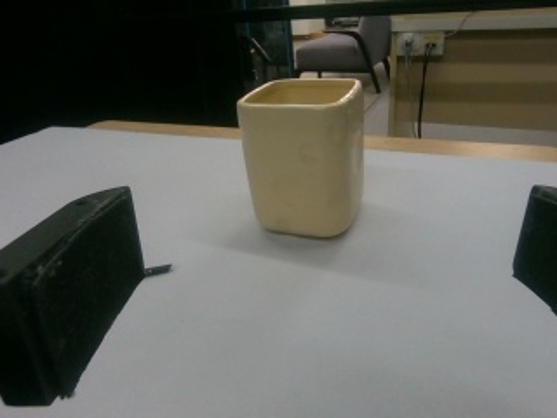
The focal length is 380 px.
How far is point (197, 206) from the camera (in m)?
0.372
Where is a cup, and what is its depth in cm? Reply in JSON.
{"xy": [300, 114], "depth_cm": 25.4}
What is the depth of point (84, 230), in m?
0.069
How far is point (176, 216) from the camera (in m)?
0.357
